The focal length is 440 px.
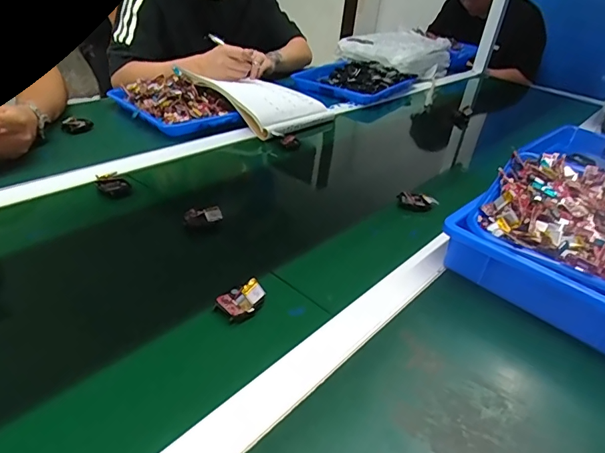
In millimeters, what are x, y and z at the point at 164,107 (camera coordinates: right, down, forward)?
(-257, -223, 819)

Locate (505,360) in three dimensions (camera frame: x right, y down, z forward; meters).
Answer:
(0.198, 0.131, 0.430)

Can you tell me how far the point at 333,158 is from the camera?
2.453 metres

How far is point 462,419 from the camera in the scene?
364 mm

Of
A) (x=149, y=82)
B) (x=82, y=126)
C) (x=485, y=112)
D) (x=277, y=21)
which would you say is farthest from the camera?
(x=485, y=112)

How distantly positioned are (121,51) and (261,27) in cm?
38.3

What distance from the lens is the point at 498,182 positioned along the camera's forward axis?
1.847 feet

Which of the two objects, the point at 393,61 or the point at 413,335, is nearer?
the point at 413,335

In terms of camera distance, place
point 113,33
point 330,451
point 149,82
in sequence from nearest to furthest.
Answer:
point 330,451 → point 149,82 → point 113,33

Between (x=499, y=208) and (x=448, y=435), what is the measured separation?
0.894 ft

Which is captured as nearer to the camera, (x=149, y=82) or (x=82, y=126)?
(x=82, y=126)

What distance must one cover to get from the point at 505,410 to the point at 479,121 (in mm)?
1772

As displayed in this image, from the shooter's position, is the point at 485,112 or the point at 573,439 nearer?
the point at 573,439

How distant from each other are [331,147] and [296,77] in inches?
47.51

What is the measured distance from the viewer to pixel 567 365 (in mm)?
433

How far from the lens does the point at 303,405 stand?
0.352m

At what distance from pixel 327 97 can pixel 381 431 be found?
887 mm

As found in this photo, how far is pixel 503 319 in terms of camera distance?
19.27 inches

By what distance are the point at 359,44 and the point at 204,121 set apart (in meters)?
0.754

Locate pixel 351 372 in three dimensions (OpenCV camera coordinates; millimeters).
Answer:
(43, 127, 382)

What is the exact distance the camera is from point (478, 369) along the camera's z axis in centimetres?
41.3

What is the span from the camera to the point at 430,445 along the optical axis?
33.9 centimetres

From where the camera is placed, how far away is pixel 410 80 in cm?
125.0
